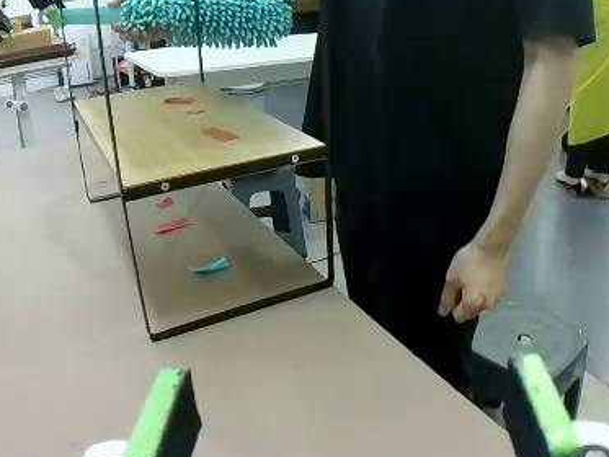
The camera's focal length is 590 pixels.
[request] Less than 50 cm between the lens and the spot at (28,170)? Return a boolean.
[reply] False
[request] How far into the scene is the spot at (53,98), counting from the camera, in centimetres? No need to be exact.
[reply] The camera is 482 cm from the spot at (53,98).
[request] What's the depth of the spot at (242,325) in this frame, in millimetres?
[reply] The camera is 587 mm from the spot at (242,325).
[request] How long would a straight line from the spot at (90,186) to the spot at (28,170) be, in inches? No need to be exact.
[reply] About 7 in, straight-line.
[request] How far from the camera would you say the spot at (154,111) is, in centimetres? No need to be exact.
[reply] Looks like 73 cm.
